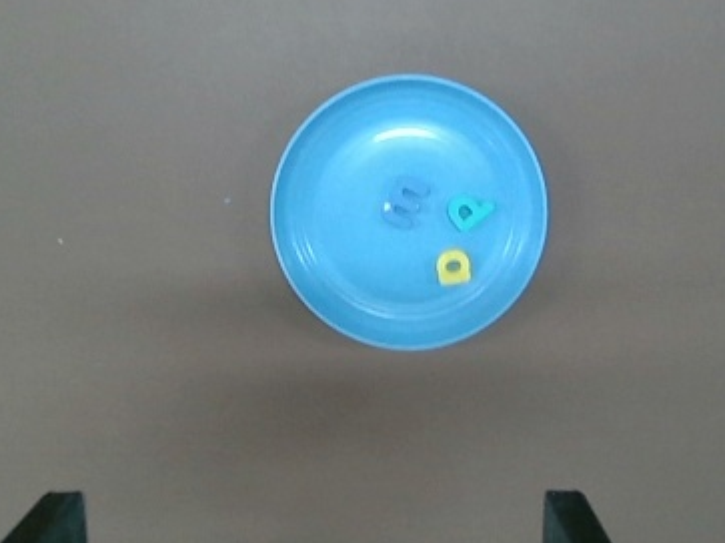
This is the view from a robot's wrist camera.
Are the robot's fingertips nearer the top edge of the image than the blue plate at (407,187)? No.
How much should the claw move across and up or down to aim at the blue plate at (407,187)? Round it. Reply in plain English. In its own frame, the gripper should go toward the blue plate at (407,187) by 4 centimetres to the right and 5 centimetres up.
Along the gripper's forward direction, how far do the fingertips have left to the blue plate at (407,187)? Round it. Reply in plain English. The remaining forward travel before the fingers are even with the blue plate at (407,187) is 41 centimetres.
